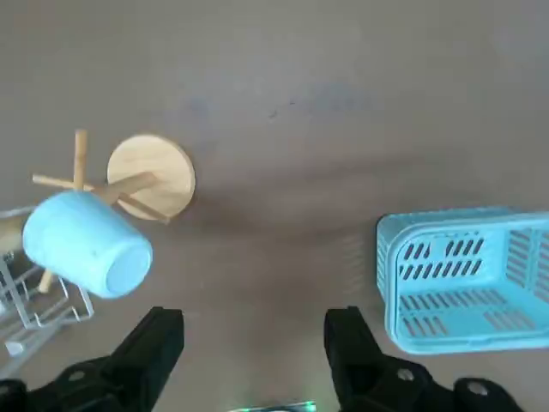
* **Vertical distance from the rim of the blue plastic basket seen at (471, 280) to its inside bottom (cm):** 14.7
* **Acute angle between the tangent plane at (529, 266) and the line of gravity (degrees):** 2
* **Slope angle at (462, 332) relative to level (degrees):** 90
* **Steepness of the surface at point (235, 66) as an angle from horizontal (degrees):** 0
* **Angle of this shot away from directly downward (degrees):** 14
